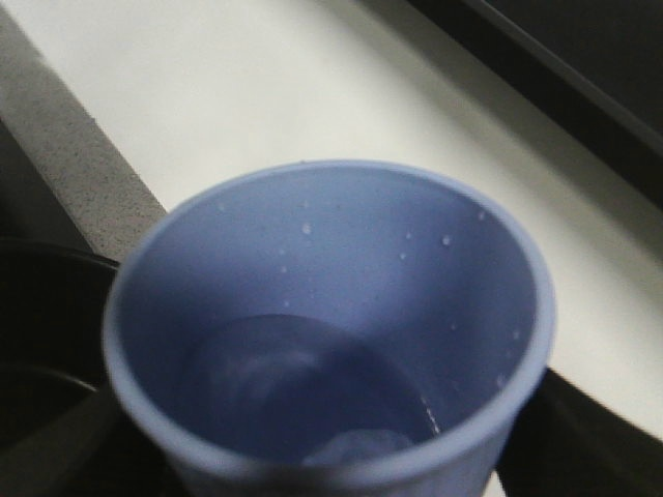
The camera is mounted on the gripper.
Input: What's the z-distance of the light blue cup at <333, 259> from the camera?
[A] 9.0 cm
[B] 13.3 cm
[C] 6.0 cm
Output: B
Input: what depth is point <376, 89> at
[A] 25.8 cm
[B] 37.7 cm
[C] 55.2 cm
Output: B
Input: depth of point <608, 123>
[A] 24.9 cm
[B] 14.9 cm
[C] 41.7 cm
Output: A
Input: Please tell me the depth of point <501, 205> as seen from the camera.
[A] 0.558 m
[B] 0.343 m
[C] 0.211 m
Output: B
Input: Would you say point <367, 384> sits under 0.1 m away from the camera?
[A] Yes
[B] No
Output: B
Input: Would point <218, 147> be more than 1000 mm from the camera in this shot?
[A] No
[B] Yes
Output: A
